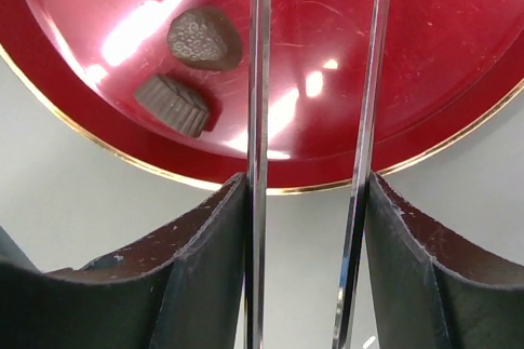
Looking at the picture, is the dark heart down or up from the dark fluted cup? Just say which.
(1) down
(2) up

2

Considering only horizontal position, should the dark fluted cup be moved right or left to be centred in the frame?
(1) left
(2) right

2

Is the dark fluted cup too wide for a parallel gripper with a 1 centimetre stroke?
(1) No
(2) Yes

2

